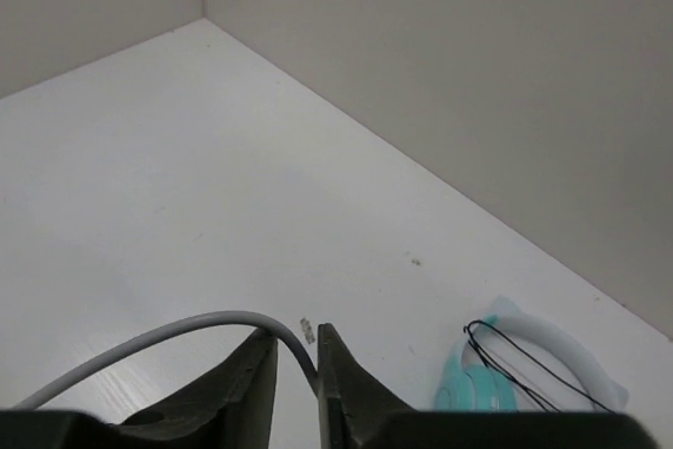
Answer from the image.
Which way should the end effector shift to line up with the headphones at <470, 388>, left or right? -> right
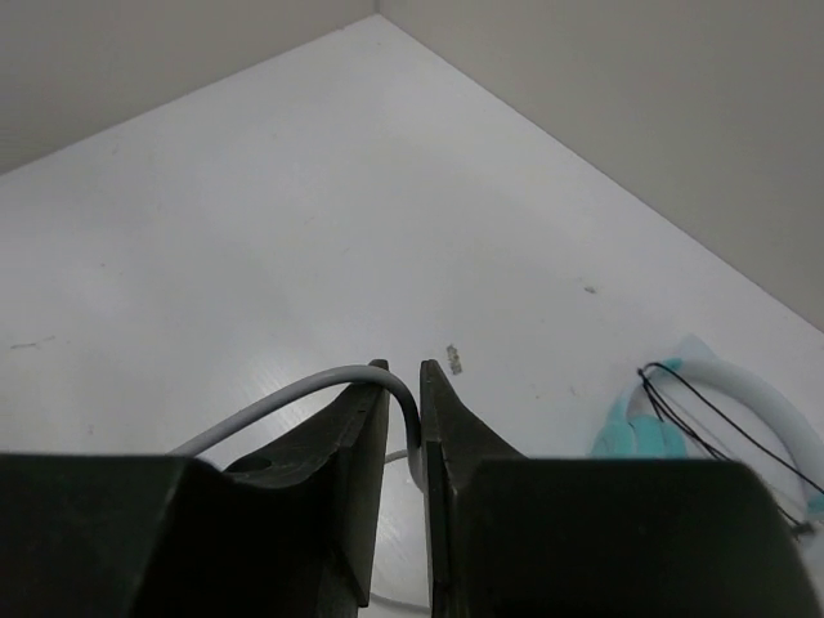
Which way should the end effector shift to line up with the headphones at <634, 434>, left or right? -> right
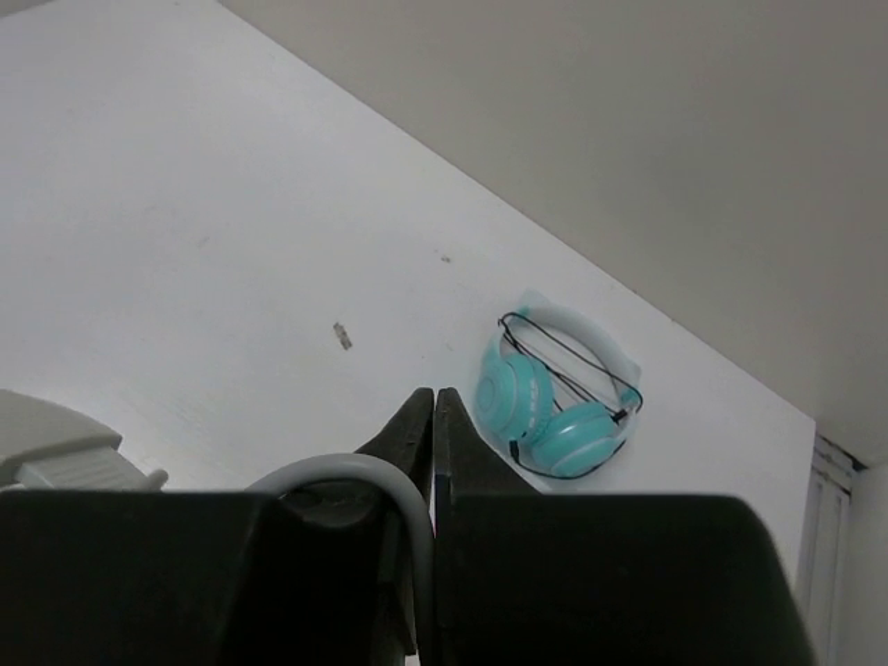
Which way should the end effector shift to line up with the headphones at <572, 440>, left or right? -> right
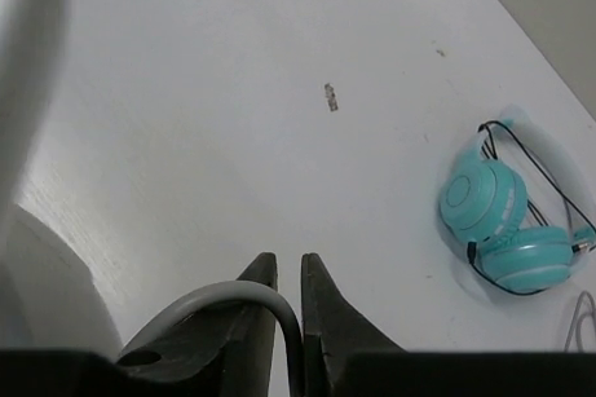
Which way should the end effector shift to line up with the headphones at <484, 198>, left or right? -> right
